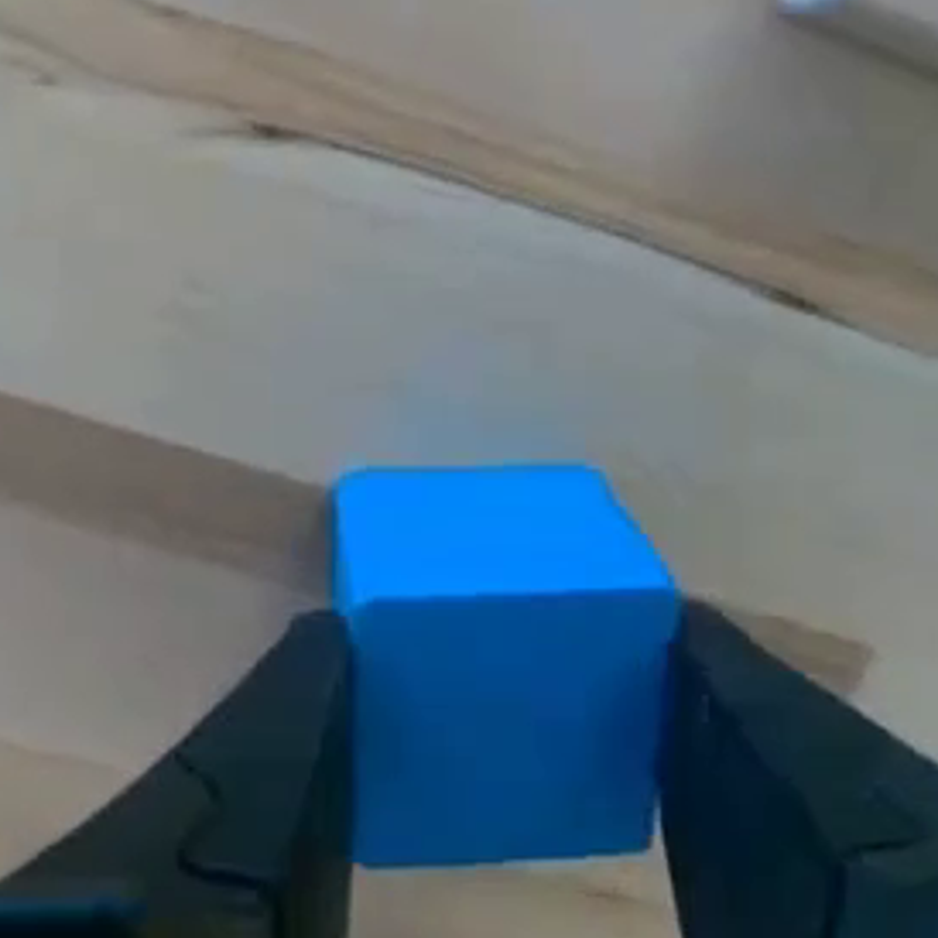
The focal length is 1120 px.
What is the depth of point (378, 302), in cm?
12.0
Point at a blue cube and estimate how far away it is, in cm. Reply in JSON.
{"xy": [508, 597], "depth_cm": 9.8}
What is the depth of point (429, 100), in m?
0.112
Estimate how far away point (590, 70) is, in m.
0.112
